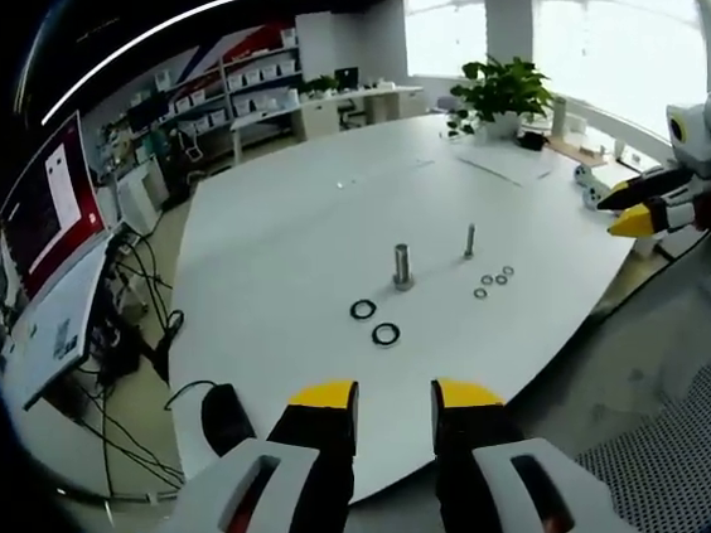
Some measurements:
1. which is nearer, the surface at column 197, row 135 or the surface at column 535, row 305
surface at column 535, row 305
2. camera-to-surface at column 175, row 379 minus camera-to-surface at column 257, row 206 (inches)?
-14.2
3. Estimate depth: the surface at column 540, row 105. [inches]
29.0
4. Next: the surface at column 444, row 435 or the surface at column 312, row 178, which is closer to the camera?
surface at column 444, row 435
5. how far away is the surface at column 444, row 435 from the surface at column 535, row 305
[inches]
12.8
